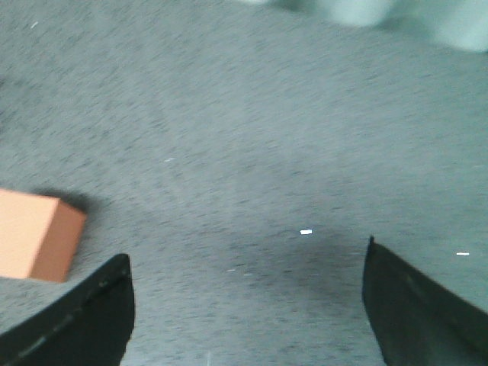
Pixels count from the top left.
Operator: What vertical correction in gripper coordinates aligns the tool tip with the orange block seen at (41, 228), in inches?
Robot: For the arm to point straight at the orange block seen at (41, 228), its up/down shift in the gripper's frame is 2.6 inches down.
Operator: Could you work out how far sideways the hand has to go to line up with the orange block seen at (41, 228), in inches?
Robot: Relative to the jaws, the side-to-side position of the orange block seen at (41, 228) is 6.0 inches left.
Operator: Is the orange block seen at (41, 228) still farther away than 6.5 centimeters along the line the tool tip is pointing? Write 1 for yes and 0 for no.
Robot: 1
